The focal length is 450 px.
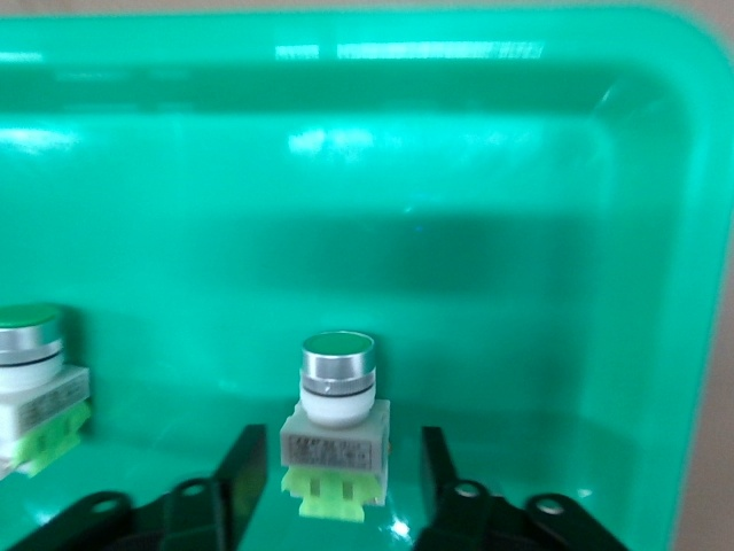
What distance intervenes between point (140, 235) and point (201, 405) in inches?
3.08

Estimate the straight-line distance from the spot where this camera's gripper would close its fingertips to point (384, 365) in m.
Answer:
0.04

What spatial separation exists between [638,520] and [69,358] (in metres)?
0.24

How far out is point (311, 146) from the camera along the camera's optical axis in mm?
159

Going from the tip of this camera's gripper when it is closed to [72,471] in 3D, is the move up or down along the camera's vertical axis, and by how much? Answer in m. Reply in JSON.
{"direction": "down", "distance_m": 0.033}

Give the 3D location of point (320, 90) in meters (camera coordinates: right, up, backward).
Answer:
(-0.016, 0.060, -0.141)

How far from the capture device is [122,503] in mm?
106

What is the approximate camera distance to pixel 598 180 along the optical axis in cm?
14.9

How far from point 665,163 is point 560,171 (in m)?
0.03

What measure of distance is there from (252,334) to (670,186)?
156 mm

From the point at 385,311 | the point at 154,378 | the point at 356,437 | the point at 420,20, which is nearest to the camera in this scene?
the point at 420,20

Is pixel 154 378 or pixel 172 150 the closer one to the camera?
pixel 172 150

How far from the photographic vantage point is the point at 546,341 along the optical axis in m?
0.17

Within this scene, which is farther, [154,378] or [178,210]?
[154,378]

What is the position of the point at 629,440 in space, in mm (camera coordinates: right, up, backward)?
(89, -55, -152)

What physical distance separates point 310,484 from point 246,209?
0.10 m

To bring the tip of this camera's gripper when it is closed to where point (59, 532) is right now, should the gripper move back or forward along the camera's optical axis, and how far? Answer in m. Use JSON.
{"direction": "back", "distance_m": 0.068}

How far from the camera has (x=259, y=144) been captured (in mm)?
162

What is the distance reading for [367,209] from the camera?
164 millimetres

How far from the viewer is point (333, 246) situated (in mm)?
170

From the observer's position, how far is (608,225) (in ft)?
0.50

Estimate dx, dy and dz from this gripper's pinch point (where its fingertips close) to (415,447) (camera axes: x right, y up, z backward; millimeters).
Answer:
(29, -7, -21)

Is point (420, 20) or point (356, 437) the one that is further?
point (356, 437)

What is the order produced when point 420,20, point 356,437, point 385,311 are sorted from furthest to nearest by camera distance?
point 385,311 → point 356,437 → point 420,20

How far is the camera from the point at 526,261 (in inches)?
6.32

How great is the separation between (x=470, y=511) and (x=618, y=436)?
83 mm

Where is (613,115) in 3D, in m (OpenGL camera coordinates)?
(0.076, 0.052, -0.139)
